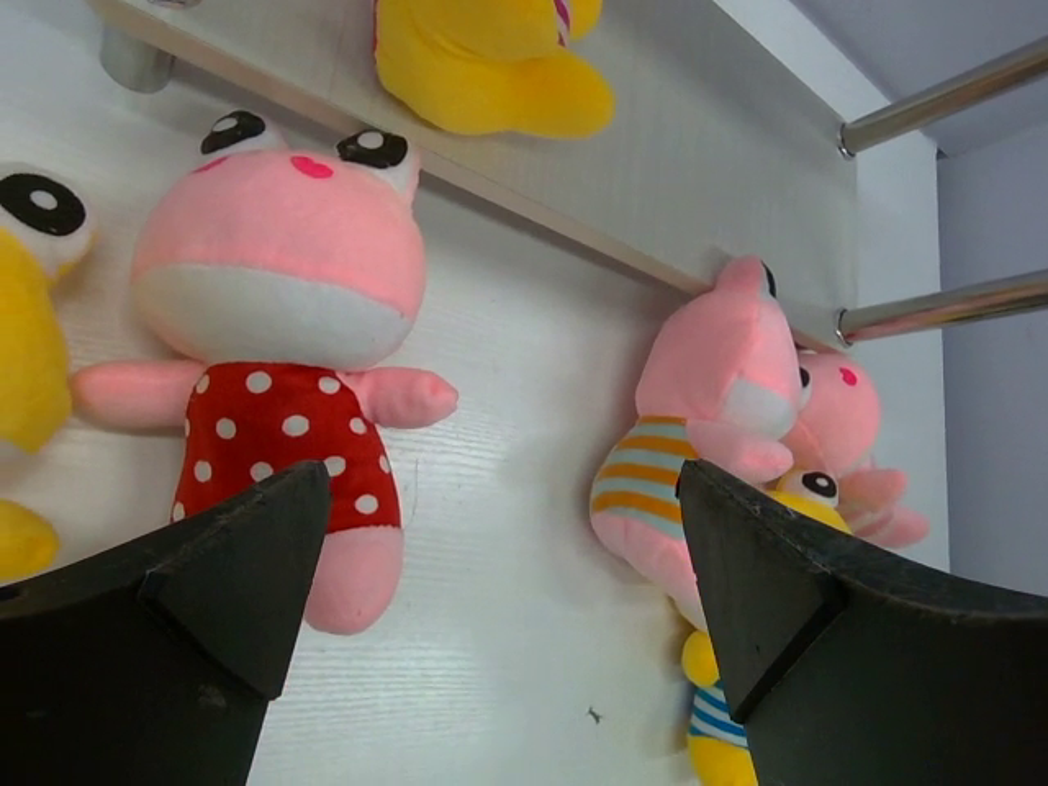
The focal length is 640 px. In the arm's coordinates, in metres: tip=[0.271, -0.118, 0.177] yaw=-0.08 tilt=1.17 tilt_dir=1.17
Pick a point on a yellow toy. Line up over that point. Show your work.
Yellow toy: pixel (488, 66)
Spot straight below the gripper: (348, 487)
Offset right in the image ≈ 0.028 m
Offset up in the image ≈ 0.152 m
Image right, in the arm's axes = (cos(yaw), sin(yaw)) = (cos(-0.08), sin(-0.08)) = (0.997, -0.080)
Image up, in the arm's axes = (-sin(yaw), cos(yaw)) = (0.080, 0.997)
Move = offset right · image right + offset up · image up = 0.028 · (0.997, -0.080) + 0.152 · (0.080, 0.997) = (0.040, 0.149) m
Goal = tip + move = (0.271, -0.118) + (0.040, 0.149) = (0.311, 0.031) m
Length of the move = √(0.040² + 0.149²) = 0.154 m
Lined up before the move (within 0.02 m)? 0.154 ≥ 0.02, so no
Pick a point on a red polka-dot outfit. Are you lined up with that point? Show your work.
Red polka-dot outfit: pixel (259, 418)
Spot straight below the gripper: (348, 487)
Offset right in the image ≈ -0.030 m
Offset up in the image ≈ 0.023 m
Image right, in the arm's axes = (cos(yaw), sin(yaw)) = (cos(-0.08), sin(-0.08)) = (0.997, -0.080)
Image up, in the arm's axes = (-sin(yaw), cos(yaw)) = (0.080, 0.997)
Move = offset right · image right + offset up · image up = -0.030 · (0.997, -0.080) + 0.023 · (0.080, 0.997) = (-0.028, 0.025) m
Goal = tip + move = (0.271, -0.118) + (-0.028, 0.025) = (0.243, -0.093) m
Length of the move = √((-0.028)² + 0.025²) = 0.038 m
Lined up (within 0.02 m)? 0.038 ≥ 0.02, so no
